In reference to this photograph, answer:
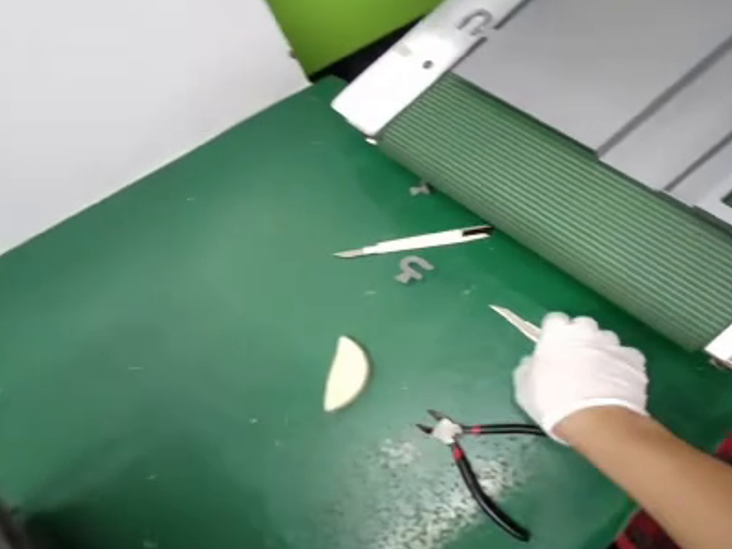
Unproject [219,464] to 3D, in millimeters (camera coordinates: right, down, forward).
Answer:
(-131, 231, 599)

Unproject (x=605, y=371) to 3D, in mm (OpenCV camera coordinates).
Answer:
(191, 103, 458)

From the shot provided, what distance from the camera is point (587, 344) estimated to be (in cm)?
48.1

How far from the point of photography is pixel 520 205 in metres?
0.523

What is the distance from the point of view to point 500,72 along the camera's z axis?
516 millimetres

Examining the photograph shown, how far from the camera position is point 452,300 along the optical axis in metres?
0.610

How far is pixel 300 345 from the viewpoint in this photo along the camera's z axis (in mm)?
623

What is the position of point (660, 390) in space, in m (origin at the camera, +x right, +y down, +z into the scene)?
(0.276, 0.143, 0.533)

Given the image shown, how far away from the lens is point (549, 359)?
1.537ft

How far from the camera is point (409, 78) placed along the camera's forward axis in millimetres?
565

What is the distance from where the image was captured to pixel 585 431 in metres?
0.414

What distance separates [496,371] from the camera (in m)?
0.573
